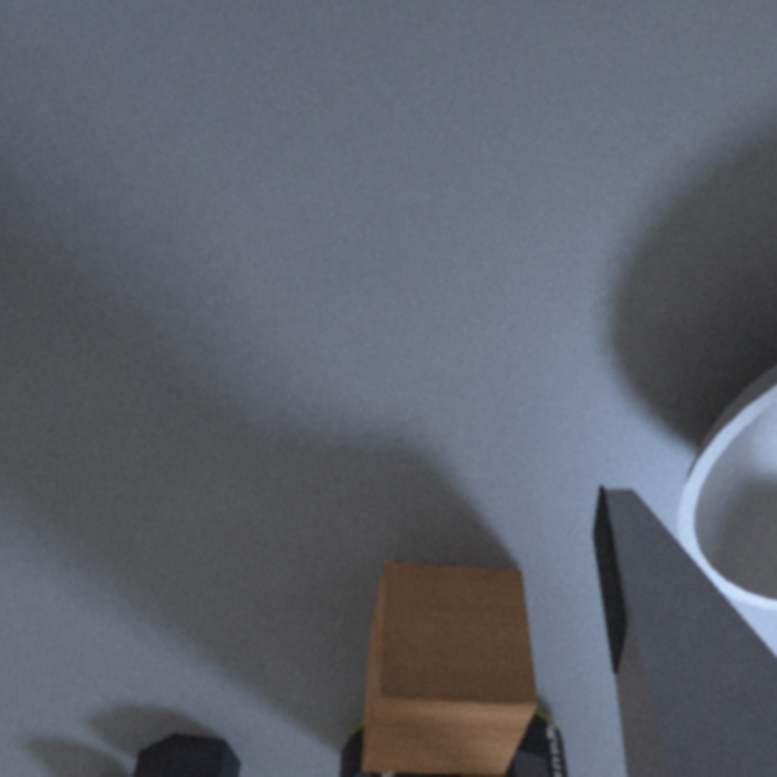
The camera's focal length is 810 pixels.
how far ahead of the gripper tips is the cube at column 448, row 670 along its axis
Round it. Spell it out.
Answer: three centimetres
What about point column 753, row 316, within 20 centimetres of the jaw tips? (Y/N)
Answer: Y
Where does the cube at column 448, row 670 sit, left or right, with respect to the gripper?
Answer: right
